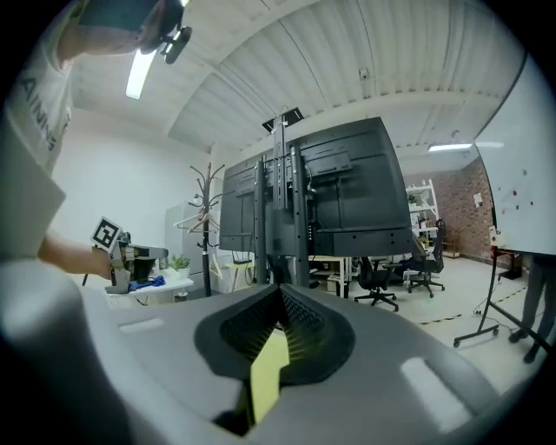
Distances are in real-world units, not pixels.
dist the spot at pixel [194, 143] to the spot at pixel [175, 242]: 193 centimetres
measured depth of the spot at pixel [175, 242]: 128 centimetres
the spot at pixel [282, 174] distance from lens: 62 centimetres
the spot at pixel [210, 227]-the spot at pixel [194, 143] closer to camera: The spot at pixel [210, 227]
